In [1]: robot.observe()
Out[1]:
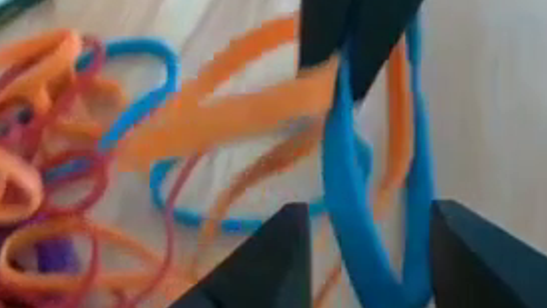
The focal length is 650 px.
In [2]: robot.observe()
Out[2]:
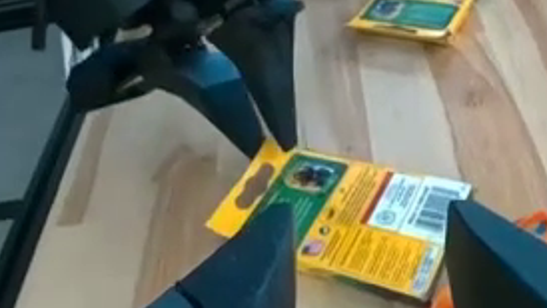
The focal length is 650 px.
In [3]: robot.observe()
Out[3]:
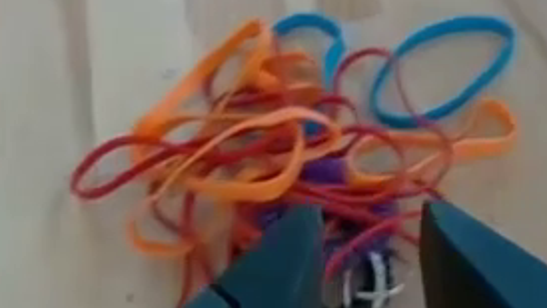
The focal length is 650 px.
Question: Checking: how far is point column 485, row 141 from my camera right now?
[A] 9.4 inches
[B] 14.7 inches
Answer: [A]

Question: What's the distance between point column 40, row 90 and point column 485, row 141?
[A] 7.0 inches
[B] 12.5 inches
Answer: [A]

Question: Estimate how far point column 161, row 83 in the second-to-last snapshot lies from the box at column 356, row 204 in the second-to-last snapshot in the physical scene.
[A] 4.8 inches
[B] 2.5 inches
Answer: [A]

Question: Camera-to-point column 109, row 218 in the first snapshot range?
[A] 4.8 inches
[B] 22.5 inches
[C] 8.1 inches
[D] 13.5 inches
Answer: [C]

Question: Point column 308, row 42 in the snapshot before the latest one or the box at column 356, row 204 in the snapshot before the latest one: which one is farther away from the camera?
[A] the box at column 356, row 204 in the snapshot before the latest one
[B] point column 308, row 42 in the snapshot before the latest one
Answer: [B]

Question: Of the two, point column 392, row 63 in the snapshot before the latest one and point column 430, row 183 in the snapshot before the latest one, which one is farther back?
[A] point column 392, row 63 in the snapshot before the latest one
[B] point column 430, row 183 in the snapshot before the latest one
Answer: [A]

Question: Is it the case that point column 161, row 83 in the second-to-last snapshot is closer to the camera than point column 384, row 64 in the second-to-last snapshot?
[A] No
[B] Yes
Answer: [B]

